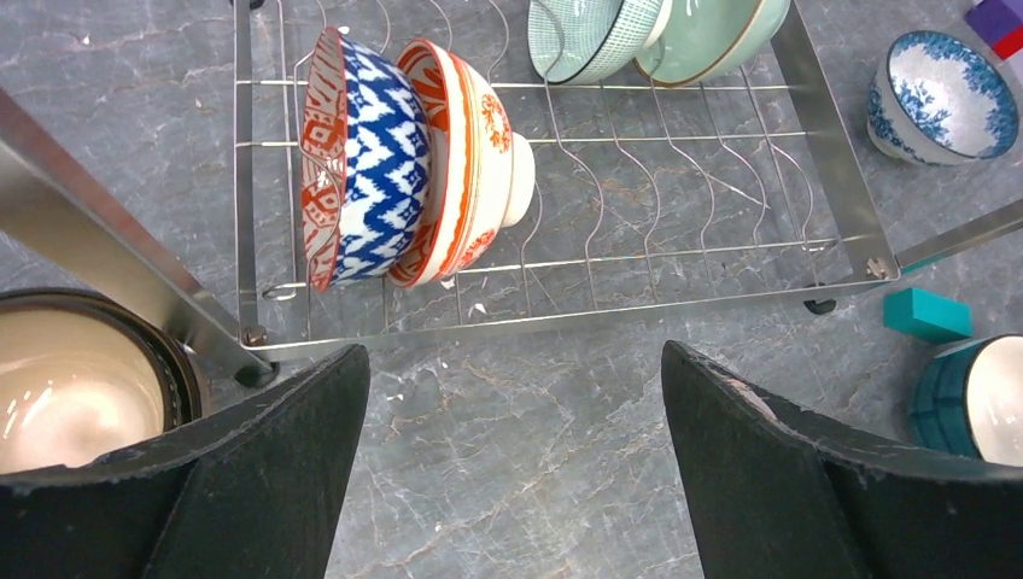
### width of the teal block?
About 3.3 cm across.

### Can you tell me whether the teal block or the blue-and-white bowl located at x=942, y=117 is closer to the camera?
Closer: the teal block

